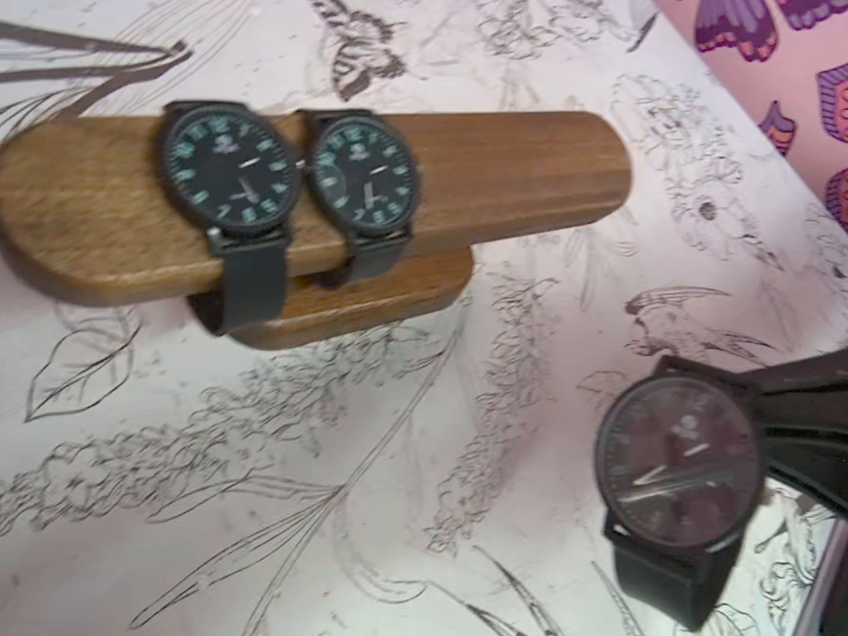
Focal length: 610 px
Cropping away the half of the image with the endmost watch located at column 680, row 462, which half would be kept, right or left?
left
If you read the photo like a line of English text, does the endmost watch come after or before the middle?
after
To retreat from the brown wooden stand located at column 98, row 242, should a gripper at the image's centre head right or left in the picture?
right
